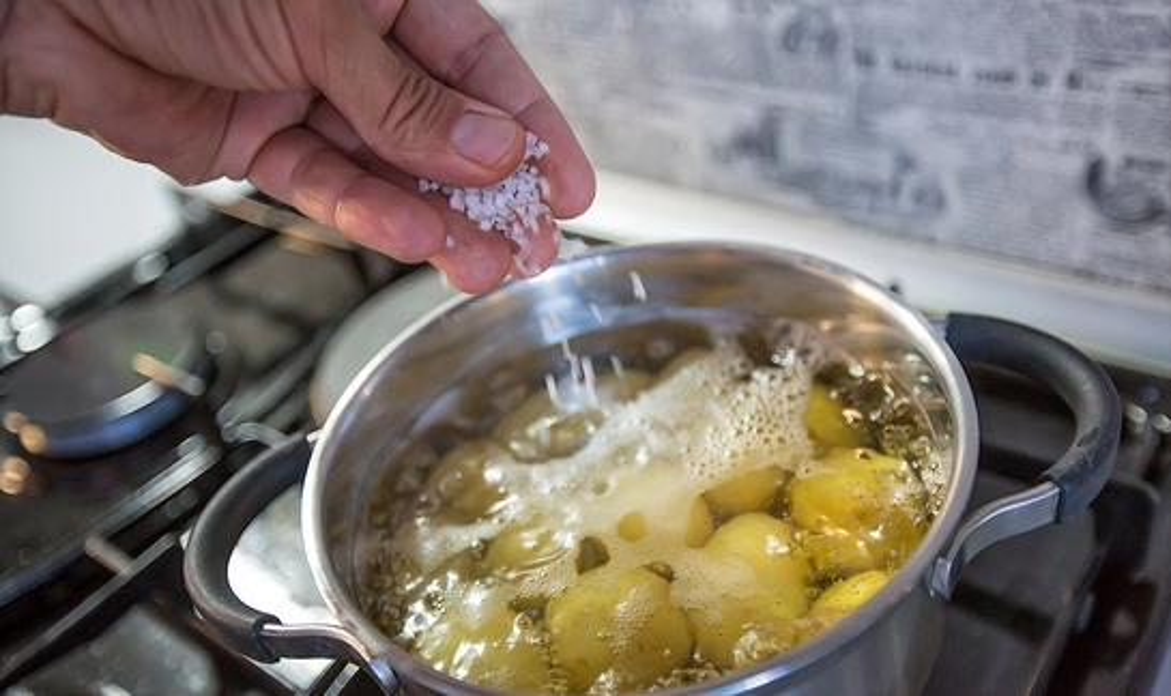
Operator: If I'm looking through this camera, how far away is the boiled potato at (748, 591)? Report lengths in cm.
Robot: 44.7cm
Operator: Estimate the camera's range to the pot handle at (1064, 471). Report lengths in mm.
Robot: 409mm
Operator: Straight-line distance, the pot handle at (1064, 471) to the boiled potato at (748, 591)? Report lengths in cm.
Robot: 10.2cm
